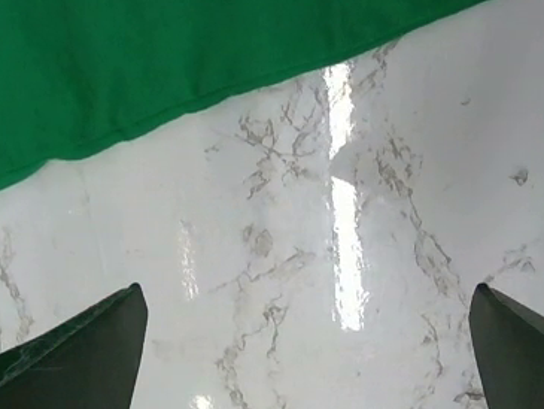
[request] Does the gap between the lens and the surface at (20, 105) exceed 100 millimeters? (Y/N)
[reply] Y.
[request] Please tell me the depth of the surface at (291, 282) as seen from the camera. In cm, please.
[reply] About 22.0 centimeters.
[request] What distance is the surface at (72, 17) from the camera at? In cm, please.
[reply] About 22.2 centimeters.
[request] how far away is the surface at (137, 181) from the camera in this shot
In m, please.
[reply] About 0.238 meters.
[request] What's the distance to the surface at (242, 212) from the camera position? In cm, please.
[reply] About 22.0 centimeters.
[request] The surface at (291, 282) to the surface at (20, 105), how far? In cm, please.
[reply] About 13.3 centimeters.
